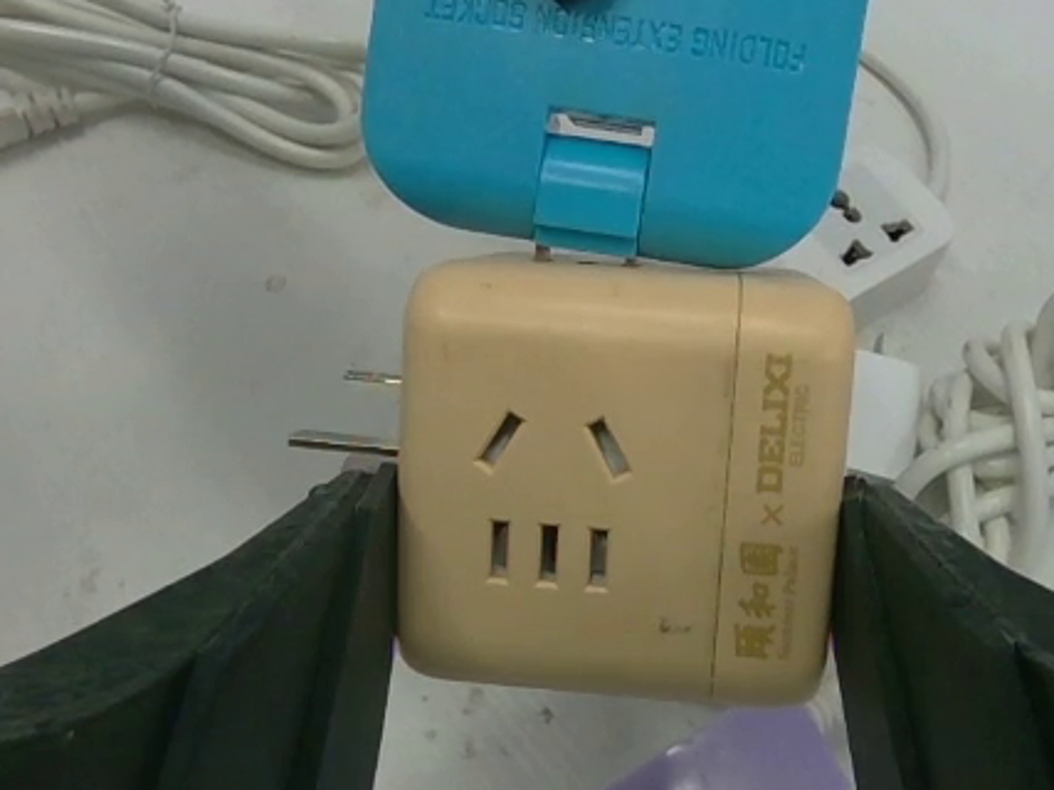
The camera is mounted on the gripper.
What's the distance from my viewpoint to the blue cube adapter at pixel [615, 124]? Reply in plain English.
It's about 14.4 cm away.

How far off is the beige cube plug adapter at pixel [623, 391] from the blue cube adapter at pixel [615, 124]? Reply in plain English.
It's about 3.8 cm.

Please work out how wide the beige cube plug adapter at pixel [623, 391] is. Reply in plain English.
About 5.5 cm, judging by the image.

